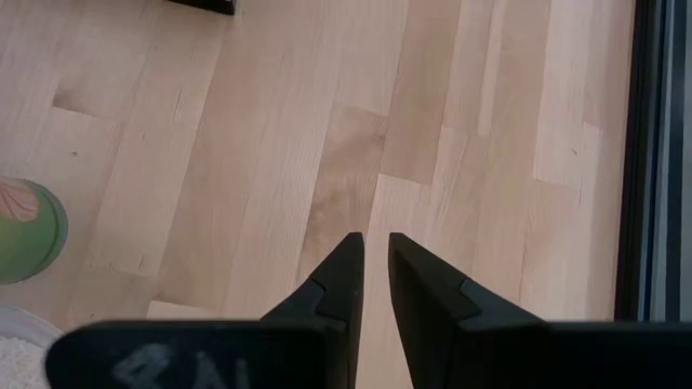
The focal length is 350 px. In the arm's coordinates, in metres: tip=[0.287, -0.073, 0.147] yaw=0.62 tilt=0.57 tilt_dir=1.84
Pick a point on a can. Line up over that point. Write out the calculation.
Can: at (32, 211)
Spot straight below the gripper: (315, 252)
Offset right in the picture ≈ -0.169 m
Offset up in the picture ≈ 0.023 m
Picture right, in the arm's axes = (cos(yaw), sin(yaw)) = (cos(0.62), sin(0.62)) = (0.814, 0.581)
Picture up, in the arm's axes = (-sin(yaw), cos(yaw)) = (-0.581, 0.814)
Move = offset right · picture right + offset up · picture up = -0.169 · (0.814, 0.581) + 0.023 · (-0.581, 0.814) = (-0.151, -0.079) m
New position = tip + move = (0.287, -0.073) + (-0.151, -0.079) = (0.136, -0.152) m
Distance to move = √((-0.151)² + (-0.079)²) = 0.170 m
Lined up before the move (within 0.02 m)? 0.170 ≥ 0.02, so no
